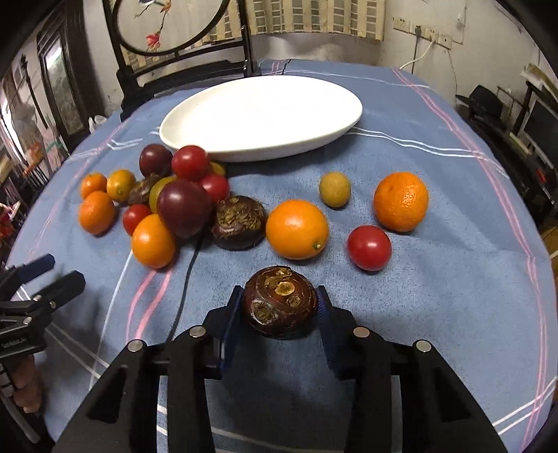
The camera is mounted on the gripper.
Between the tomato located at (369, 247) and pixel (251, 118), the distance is 23.0 cm.
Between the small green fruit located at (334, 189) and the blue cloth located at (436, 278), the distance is 10.1 cm.
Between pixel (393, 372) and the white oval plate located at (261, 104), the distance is 34.1 cm.
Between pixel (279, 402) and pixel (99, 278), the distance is 17.7 cm.
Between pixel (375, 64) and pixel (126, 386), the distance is 127.3 cm.
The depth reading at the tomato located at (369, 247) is 11.8 cm.
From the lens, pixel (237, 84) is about 29.5 cm away.
